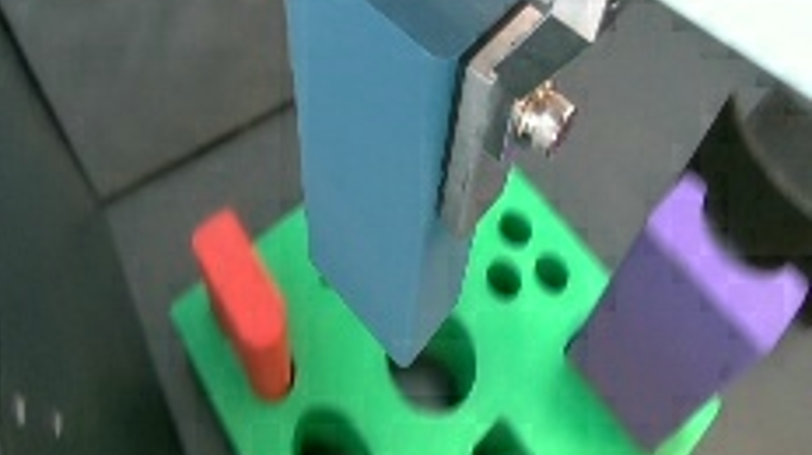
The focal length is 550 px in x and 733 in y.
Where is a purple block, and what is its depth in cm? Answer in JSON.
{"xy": [680, 320], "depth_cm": 24.1}
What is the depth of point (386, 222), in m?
0.155
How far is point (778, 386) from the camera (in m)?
0.371
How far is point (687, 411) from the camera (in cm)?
25.8
